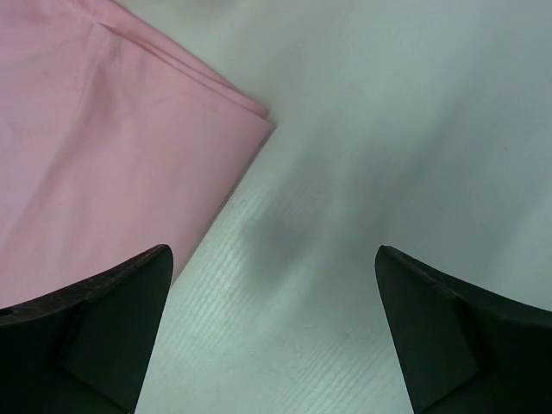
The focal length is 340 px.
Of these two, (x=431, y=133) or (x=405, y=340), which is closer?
(x=405, y=340)

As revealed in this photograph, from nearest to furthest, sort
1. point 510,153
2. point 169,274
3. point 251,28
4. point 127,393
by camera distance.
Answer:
point 127,393
point 169,274
point 510,153
point 251,28

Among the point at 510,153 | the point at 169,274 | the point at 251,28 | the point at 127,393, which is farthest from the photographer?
the point at 251,28

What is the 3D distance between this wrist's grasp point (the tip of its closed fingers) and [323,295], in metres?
0.079

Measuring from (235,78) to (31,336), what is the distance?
192 millimetres

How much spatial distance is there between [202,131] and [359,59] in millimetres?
109

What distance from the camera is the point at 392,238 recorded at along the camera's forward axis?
205mm

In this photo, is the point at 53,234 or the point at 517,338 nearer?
the point at 517,338

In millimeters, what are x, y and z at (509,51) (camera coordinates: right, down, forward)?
(138, -91, 198)

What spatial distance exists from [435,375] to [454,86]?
173 millimetres

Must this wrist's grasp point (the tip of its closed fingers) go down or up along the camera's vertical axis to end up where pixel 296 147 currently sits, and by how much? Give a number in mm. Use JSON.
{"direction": "up", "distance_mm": 56}

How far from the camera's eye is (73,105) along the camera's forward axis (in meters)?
0.238

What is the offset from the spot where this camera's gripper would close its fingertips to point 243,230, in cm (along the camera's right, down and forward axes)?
(-1.7, -0.3, 6.9)

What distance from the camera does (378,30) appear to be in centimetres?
20.9

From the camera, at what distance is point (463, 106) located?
7.90 inches

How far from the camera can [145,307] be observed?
0.393 feet

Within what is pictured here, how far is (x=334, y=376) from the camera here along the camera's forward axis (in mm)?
209

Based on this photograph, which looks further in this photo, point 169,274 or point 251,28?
point 251,28

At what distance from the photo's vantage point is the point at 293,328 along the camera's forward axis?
213mm

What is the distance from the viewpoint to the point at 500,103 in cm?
19.8

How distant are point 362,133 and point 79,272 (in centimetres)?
21.3

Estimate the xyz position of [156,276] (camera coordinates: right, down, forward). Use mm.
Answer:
(-46, 27, 131)

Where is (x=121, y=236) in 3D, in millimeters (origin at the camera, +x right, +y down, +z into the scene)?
(-105, 21, 231)

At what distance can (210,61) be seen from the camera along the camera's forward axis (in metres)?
0.225

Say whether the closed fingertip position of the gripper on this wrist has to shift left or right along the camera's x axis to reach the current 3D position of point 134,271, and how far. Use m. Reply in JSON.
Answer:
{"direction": "left", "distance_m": 0.043}

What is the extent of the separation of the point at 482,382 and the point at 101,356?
93mm

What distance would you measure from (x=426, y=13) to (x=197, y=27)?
146 mm
